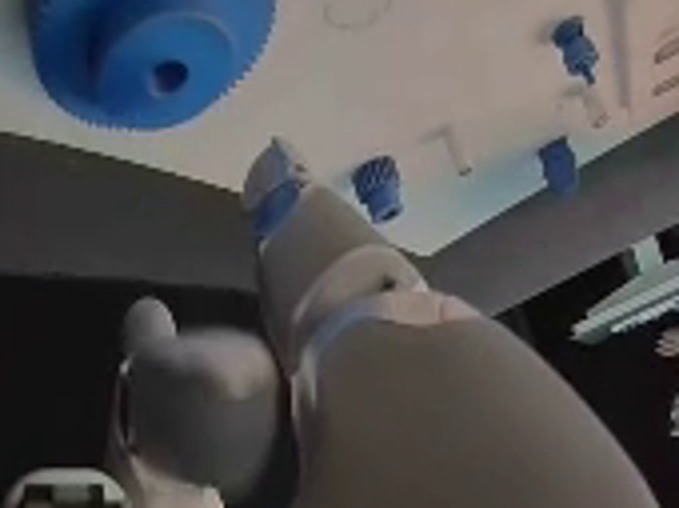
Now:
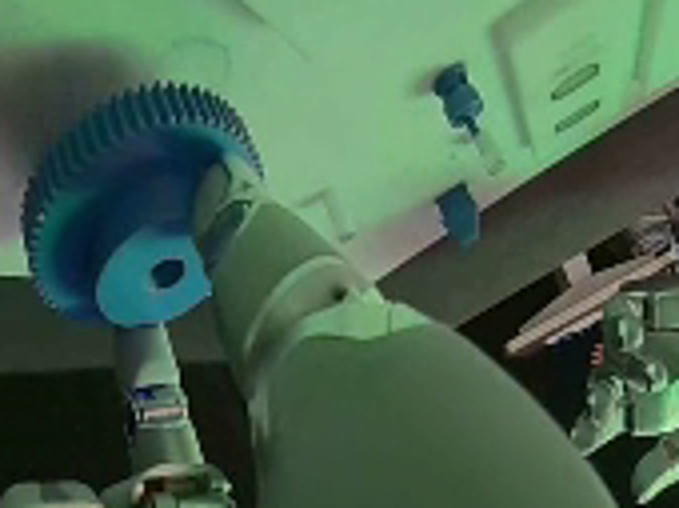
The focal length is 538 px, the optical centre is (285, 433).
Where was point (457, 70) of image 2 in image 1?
[575, 23]
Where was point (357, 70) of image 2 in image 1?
[497, 11]
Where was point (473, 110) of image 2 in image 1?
[590, 59]
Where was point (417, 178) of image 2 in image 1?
[528, 124]
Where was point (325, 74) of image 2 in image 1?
[471, 11]
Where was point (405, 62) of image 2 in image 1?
[536, 9]
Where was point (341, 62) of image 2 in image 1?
[486, 2]
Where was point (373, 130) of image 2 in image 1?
[499, 71]
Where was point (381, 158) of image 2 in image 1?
[501, 100]
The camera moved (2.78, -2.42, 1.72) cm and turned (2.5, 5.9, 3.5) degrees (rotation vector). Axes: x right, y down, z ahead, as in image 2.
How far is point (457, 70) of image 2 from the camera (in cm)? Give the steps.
In image 1: (575, 23)
Lens distortion: too large to triangulate
Depth: about 16.7 cm
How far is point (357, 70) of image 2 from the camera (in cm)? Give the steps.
In image 1: (497, 11)
Lens distortion: too large to triangulate
Depth: about 15.2 cm
